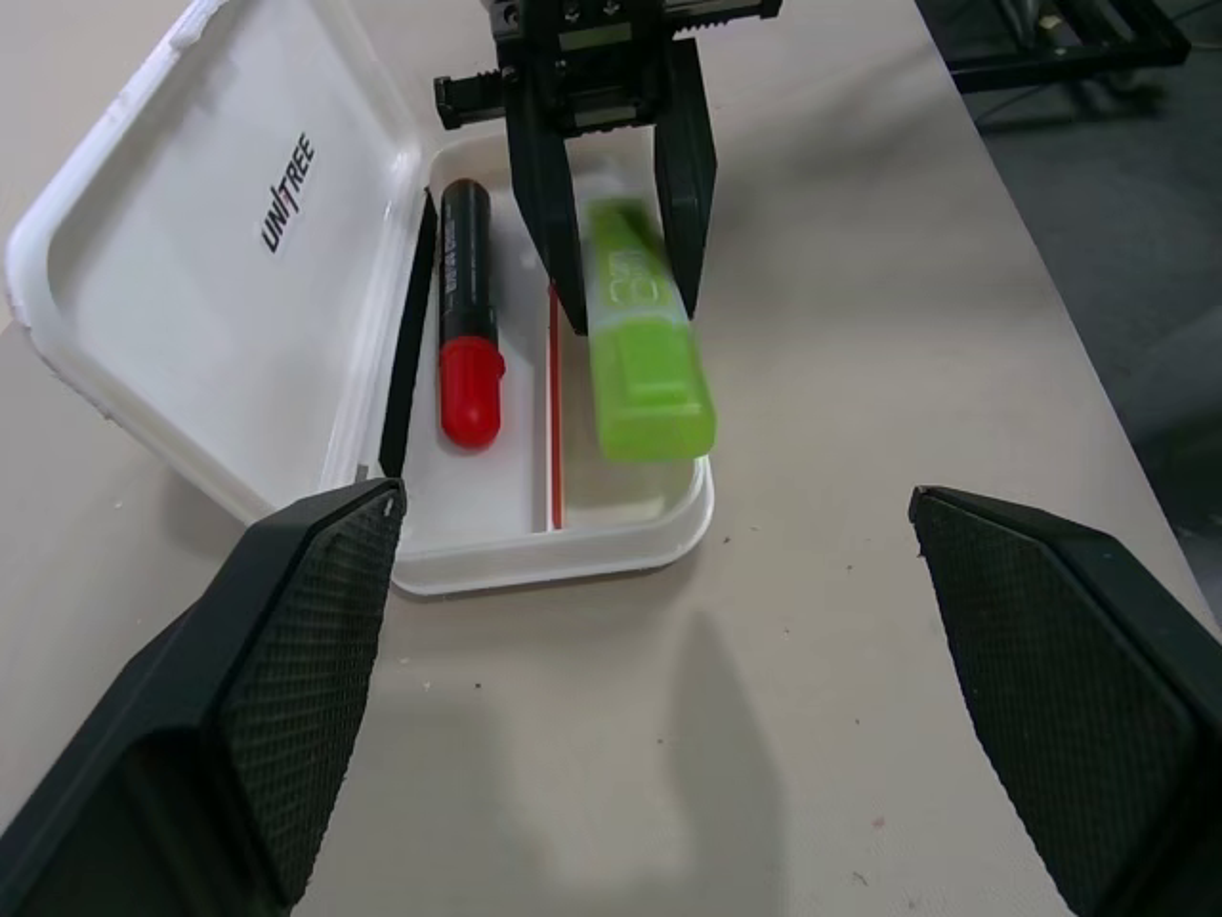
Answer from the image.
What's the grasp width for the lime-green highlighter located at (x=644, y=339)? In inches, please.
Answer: 1.0 in.
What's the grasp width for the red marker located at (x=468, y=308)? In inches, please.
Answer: 0.6 in.
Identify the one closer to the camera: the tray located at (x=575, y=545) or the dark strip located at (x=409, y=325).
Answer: The tray.
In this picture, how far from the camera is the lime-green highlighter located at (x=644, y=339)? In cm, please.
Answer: 17.7 cm.
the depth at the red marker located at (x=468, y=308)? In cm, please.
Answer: 22.8 cm.
